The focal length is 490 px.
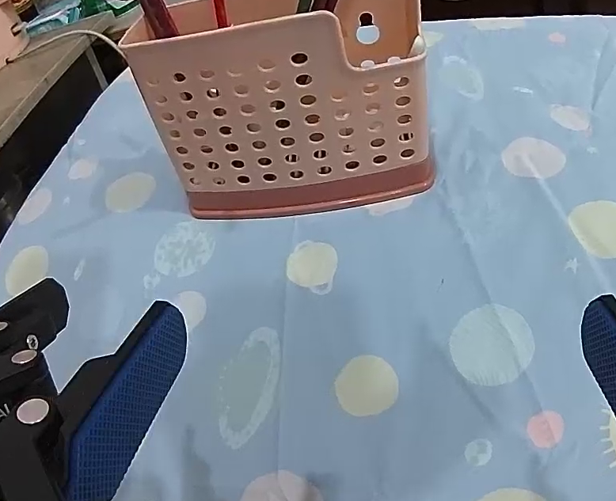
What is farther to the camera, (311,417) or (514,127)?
(514,127)

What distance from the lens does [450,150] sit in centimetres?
35.1

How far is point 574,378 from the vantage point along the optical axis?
0.223 meters

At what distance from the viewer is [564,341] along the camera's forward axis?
23.7 cm

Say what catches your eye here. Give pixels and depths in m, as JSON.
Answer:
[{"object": "holder", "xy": [280, 104], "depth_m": 0.288}]

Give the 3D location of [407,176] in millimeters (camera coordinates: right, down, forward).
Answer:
(68, -50, 331)

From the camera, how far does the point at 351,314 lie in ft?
0.936

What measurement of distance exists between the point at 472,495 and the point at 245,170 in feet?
0.789

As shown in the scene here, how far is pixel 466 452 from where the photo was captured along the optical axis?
21.9 centimetres

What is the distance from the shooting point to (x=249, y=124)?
0.988 ft

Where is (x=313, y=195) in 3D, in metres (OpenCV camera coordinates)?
(0.004, -0.038, 0.341)

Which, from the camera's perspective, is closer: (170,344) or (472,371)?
(170,344)

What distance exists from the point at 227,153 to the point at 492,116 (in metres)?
0.212

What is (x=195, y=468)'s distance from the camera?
0.247 meters

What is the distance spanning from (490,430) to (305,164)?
198 millimetres

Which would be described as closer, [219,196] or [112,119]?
[219,196]

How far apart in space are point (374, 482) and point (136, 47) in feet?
0.881

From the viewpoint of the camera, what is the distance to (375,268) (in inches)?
11.83
